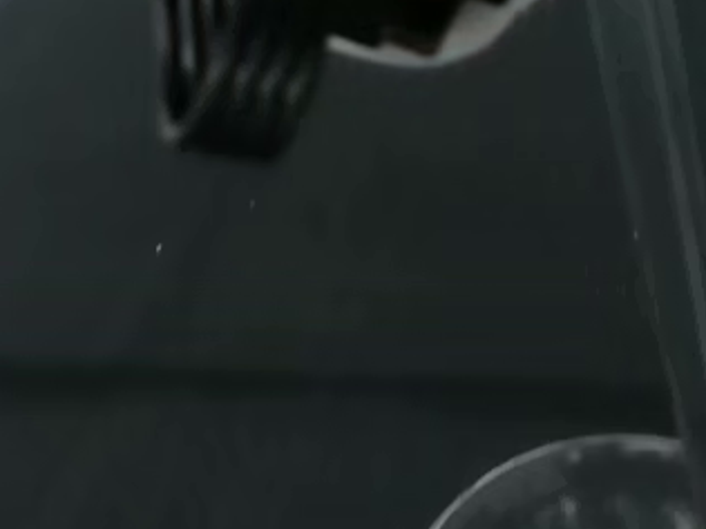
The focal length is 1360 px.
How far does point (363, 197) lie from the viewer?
505 mm

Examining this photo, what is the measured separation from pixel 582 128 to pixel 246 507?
19.8 cm

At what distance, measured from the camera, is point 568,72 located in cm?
53.6

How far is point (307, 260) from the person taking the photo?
0.48 metres

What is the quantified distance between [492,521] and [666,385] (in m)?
0.15

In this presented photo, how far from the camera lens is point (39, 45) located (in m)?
0.69

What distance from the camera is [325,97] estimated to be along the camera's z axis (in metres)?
0.57

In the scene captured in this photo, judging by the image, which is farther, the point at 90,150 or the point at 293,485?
the point at 90,150

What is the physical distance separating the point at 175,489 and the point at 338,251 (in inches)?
4.46

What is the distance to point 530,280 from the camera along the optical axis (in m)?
0.45

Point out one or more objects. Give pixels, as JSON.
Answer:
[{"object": "thin glass rod", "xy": [680, 248]}]

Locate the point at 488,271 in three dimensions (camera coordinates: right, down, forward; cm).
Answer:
(4.5, 0.2, 45.3)

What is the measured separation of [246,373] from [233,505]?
0.06 meters

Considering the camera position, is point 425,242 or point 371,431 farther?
point 425,242

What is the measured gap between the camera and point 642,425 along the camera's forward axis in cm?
38.5

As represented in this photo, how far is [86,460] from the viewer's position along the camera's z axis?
1.418 feet

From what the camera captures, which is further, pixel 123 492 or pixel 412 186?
pixel 412 186

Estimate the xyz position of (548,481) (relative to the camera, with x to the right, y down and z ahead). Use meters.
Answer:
(0.036, 0.040, 0.255)
